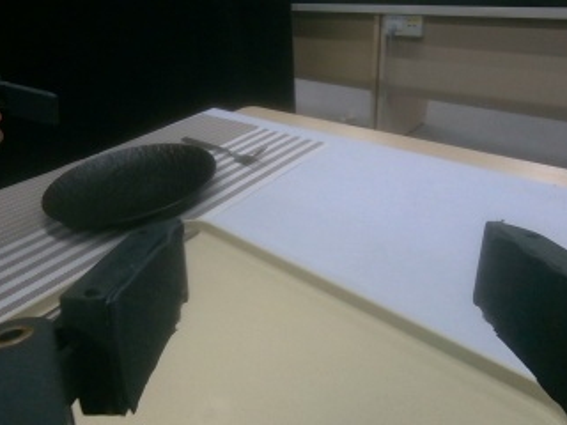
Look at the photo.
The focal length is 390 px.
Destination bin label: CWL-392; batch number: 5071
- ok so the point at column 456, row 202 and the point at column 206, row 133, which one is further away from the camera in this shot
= point at column 206, row 133
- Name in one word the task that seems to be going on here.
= Tablesetting
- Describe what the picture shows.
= Dark gripper fingers reach over a beige tray on a table, with a black plate and a fork on a striped placemat nearby.
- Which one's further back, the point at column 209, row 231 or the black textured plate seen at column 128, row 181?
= black textured plate seen at column 128, row 181
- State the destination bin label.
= CWL-392
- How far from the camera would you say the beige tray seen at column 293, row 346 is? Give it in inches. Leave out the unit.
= 11.1
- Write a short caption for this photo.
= Gripper above a table setting
